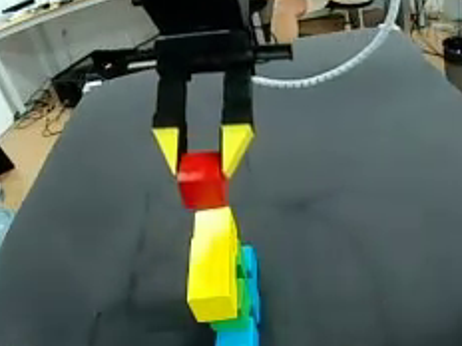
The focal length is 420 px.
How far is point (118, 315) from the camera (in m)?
0.411
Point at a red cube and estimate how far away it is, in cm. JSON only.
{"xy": [202, 185], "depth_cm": 29.7}
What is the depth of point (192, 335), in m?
0.369
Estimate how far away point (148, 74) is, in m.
0.867
